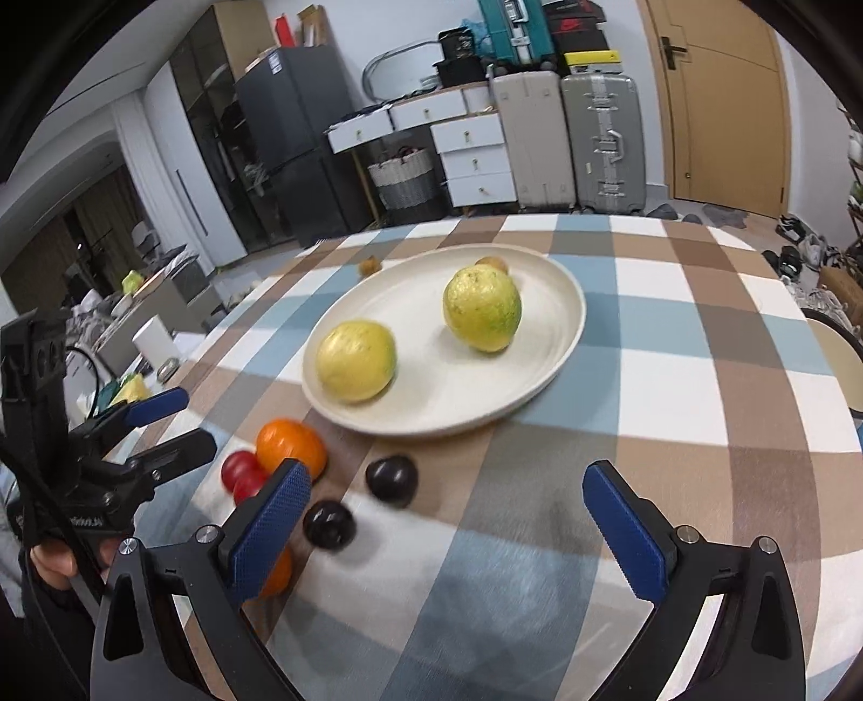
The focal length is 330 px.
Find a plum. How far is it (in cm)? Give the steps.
Position in the image: (391, 480)
Edge pixels: (391, 455), (391, 506)
Size in the image = 506 − 455 = 51 px
Real size ≈ 2.4 cm
Distance from the camera = focal length × real size / size in the image = 330 × 2.4 / 51 = 15.5 cm
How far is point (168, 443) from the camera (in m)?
0.118
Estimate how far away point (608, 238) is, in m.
0.296
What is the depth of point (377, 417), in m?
0.194
